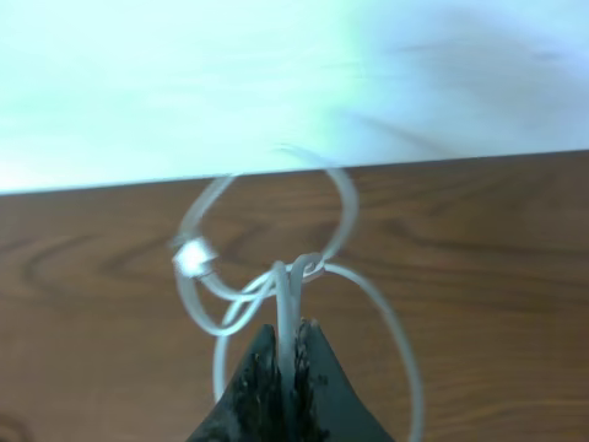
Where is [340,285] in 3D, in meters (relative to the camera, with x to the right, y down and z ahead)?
(0.044, 0.061, 0.383)

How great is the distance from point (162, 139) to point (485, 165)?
0.330m

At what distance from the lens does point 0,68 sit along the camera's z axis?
31.0cm

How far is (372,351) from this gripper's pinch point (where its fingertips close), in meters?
0.281

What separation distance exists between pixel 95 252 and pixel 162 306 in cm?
11.1

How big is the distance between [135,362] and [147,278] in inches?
3.35

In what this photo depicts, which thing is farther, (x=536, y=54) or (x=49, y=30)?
(x=536, y=54)

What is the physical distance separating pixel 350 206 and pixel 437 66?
6.19 inches

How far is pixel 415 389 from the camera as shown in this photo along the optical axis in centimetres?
33.7

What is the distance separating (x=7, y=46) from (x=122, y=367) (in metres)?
0.294

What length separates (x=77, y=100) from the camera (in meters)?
0.344

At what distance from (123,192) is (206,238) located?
13.0 cm

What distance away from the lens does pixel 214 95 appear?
34.0cm

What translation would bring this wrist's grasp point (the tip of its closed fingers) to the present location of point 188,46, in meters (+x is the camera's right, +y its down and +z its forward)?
(-0.076, -0.166, 0.200)

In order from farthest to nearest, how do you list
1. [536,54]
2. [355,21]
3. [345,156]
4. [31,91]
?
[345,156]
[31,91]
[536,54]
[355,21]

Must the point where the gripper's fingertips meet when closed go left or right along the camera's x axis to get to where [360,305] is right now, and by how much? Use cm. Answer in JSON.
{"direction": "right", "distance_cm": 6.5}

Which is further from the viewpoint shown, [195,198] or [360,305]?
[195,198]

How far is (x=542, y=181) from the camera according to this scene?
399 mm

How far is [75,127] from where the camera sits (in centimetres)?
37.8

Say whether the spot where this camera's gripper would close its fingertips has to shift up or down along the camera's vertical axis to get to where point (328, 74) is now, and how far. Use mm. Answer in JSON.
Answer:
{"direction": "up", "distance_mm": 152}

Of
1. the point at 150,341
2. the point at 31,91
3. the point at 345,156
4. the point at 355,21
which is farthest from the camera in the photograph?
the point at 345,156

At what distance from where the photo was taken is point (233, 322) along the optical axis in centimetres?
38.2

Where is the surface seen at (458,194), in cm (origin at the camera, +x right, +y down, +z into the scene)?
(16.4, -2.6, 40.6)

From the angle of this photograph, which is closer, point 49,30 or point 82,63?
point 49,30

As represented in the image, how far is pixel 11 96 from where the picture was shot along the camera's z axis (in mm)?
340

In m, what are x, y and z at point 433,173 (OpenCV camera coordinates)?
(0.144, -0.049, 0.419)

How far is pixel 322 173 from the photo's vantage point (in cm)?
43.8
